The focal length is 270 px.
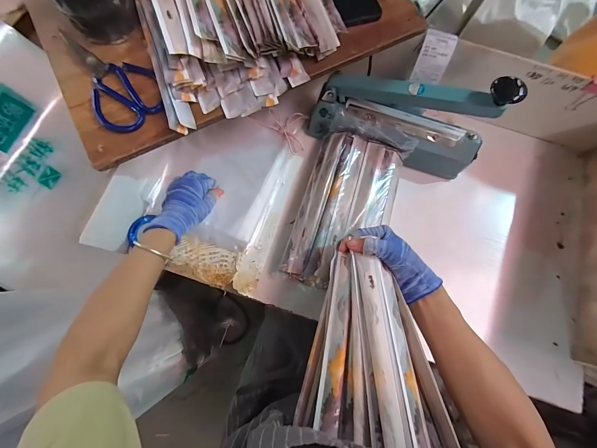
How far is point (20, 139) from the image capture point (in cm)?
65.8

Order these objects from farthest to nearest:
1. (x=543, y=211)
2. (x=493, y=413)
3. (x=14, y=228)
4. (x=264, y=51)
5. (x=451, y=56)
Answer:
(x=14, y=228) → (x=543, y=211) → (x=451, y=56) → (x=264, y=51) → (x=493, y=413)

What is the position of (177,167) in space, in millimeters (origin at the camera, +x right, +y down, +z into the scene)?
(-223, -104, 498)

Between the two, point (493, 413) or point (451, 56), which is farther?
point (451, 56)

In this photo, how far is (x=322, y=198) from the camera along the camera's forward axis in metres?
0.47

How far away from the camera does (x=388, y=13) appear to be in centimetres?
45.0

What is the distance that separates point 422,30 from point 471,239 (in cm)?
37.5

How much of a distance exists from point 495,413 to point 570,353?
32.2 cm

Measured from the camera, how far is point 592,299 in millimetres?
465

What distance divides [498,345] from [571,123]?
458 millimetres

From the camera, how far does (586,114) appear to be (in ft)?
1.63

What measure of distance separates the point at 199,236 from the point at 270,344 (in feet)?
0.77

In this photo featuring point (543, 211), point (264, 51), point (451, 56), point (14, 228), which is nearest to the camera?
point (264, 51)

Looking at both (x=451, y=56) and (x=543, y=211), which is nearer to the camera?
(x=451, y=56)

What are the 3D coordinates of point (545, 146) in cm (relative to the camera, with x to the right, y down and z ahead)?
(51.8, -16.3, 56.7)

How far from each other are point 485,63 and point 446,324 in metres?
0.45

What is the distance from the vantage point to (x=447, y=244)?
21.36 inches

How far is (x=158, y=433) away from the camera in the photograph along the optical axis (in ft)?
2.50

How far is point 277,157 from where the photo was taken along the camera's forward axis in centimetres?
51.9

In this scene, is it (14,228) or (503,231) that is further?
(14,228)

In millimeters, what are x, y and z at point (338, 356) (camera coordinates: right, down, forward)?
(49, 159, 324)

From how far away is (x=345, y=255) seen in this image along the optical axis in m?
0.37

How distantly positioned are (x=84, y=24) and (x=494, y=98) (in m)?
0.59
